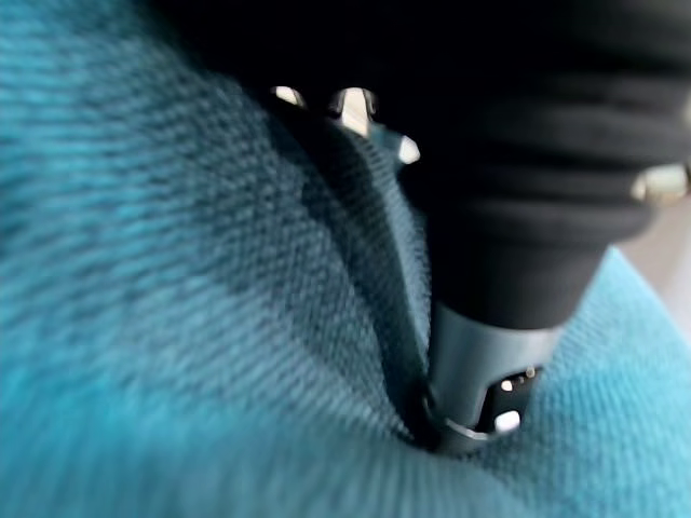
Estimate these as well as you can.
Input: What's the z-distance of pixel (242, 210) from the camera? (Unit: meters) No need to be exact. Use a full sentence.
Output: The distance between the lens and pixel (242, 210) is 0.07 m.
Input: What's the distance from my viewpoint to pixel (475, 490)? (Unit: meters) No need to be exact. Use a full sentence.
Output: The estimated depth of pixel (475, 490) from the camera is 0.07 m.
Input: Depth to pixel (215, 161), please. (Unit: meters) No need to be exact. Use a full sentence.
Output: The distance from the camera to pixel (215, 161) is 0.07 m.
Input: Where along the depth axis is pixel (294, 89), counting from the camera? (Unit: meters) No need to be exact. Use a full sentence.
Output: Along the camera's viewing axis, pixel (294, 89) is 0.08 m out.
Input: From the camera, how far is pixel (265, 245)? (Unit: meters) No need to be exact. Use a full sentence.
Output: Looking through the camera, pixel (265, 245) is about 0.07 m away.
Input: How far from the camera would you say pixel (599, 373) is? (Unit: meters) No need to be exact. Use a full sentence.
Output: The camera sees pixel (599, 373) at a depth of 0.09 m.
